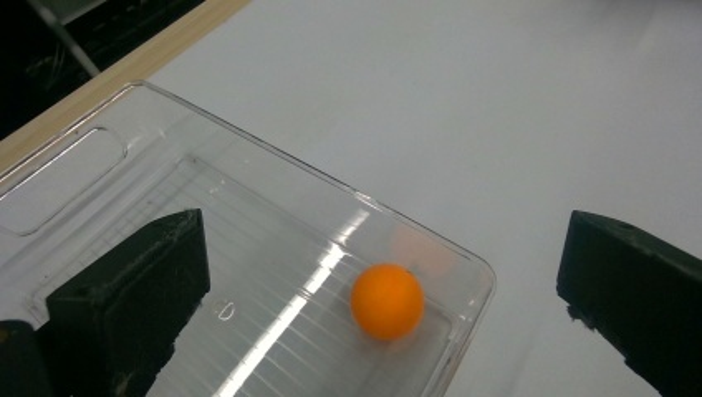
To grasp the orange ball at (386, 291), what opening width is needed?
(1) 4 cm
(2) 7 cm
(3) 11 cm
(1)

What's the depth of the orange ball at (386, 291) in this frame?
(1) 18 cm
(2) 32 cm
(1)

